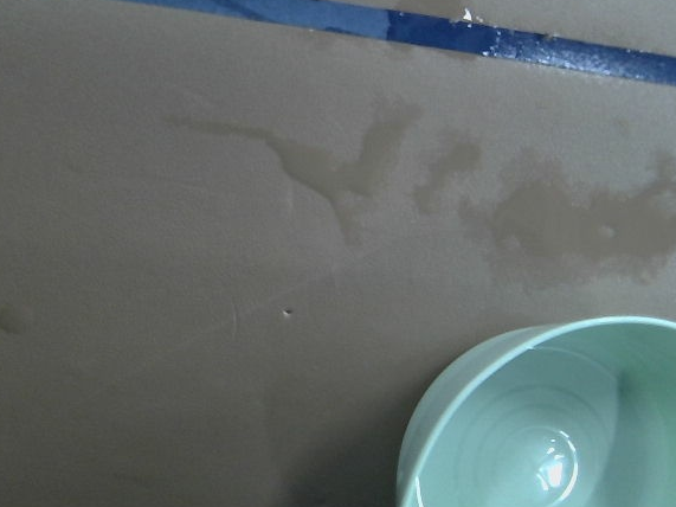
Operator: Could you estimate how far the spot at (512, 181) is from the camera? Report lengths in cm. Number only.
Robot: 18.4
Operator: Depth to the spot at (362, 25), please. Report lengths in cm. Number only.
Robot: 17.5
Operator: Can you tell how far the spot at (256, 305) is from the camera? Report lengths in cm. Number only.
Robot: 17.4
Operator: From the viewpoint of this shot, is the spot at (43, 193) under 20 cm away? (yes/no)
Robot: Yes.
